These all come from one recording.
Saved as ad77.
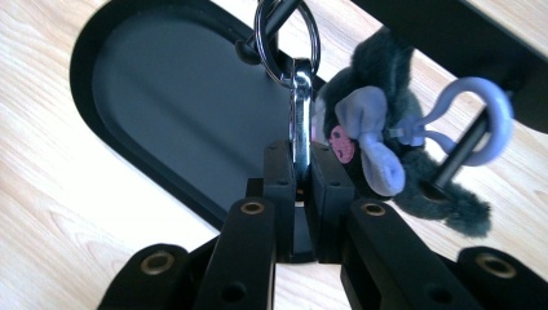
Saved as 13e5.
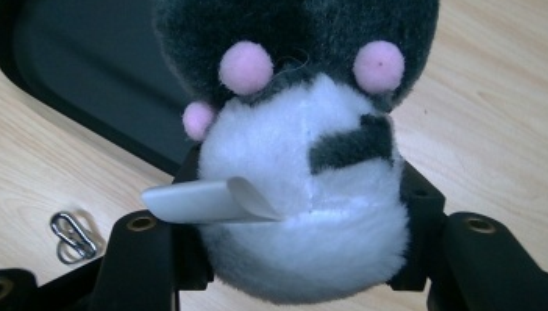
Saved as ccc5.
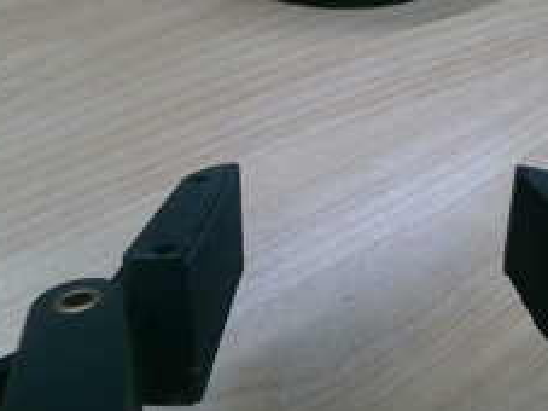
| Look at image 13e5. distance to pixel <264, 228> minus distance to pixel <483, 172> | -0.24 m |
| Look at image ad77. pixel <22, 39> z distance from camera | 0.27 m |
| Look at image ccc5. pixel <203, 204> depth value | 0.09 m |
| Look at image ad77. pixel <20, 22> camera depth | 0.27 m |
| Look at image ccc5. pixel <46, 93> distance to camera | 0.17 m |
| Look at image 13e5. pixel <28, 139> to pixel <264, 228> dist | 0.32 m |
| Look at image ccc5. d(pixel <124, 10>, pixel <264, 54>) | 0.06 m |
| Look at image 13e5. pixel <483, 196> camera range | 0.30 m |
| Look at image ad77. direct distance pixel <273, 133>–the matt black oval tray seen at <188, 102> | 0.09 m |
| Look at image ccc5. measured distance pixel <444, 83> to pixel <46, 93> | 0.13 m |
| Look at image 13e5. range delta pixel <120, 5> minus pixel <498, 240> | 0.25 m |
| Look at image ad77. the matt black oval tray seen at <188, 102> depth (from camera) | 0.26 m |
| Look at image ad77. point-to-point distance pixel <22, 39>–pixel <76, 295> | 0.25 m |
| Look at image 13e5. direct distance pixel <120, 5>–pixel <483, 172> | 0.36 m |
